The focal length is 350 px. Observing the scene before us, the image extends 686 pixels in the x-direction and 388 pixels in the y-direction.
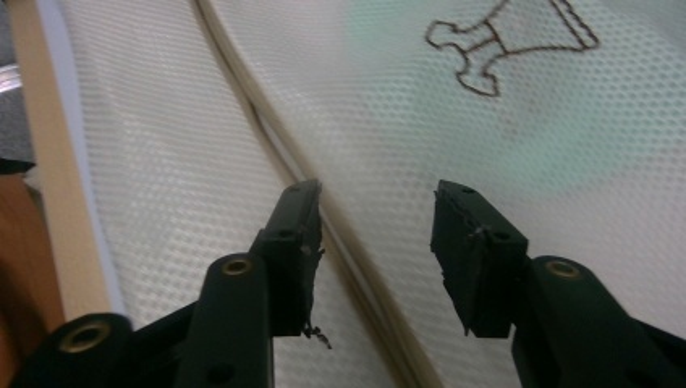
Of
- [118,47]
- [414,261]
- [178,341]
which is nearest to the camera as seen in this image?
[178,341]

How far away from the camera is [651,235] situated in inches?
5.42

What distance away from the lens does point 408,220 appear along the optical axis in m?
0.137

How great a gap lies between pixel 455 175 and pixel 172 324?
11.9 cm

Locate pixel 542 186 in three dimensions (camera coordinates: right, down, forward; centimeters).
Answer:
(8.4, -0.3, 14.7)

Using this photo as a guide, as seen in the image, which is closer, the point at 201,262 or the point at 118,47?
the point at 201,262

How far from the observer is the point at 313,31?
19.5cm

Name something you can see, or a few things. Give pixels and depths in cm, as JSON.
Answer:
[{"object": "emblem", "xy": [510, 41], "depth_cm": 16.4}, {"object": "zipper", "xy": [267, 122], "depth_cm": 16.4}]

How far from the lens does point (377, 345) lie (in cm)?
12.5

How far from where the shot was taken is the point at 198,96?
17.5 centimetres

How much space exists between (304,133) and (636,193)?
0.461ft

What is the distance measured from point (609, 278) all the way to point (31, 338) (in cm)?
27.8

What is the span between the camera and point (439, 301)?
4.95 inches

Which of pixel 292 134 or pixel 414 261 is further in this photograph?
pixel 292 134

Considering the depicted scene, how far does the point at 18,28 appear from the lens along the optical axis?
0.230m

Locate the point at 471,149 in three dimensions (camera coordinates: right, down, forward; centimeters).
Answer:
(5.6, -1.9, 15.2)

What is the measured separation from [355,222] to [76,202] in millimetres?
142

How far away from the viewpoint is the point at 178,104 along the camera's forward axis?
17.2 centimetres
